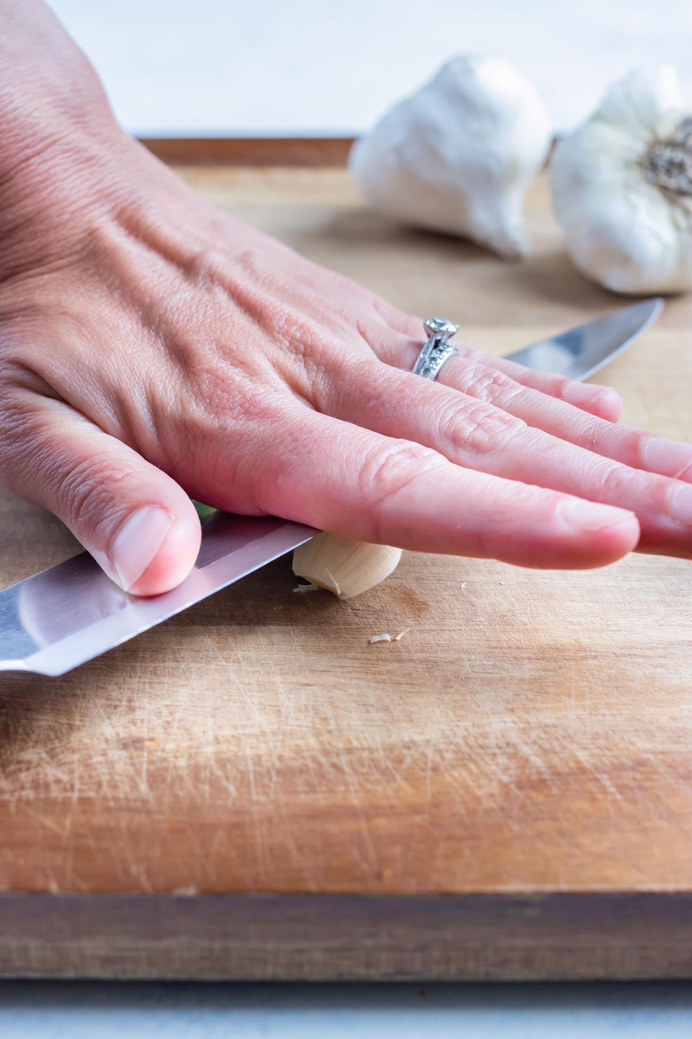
1. How far does the metal knife blade @ (590, 342) lie from the point of view of this shot? Use cm.
I'd say 33.0 centimetres.
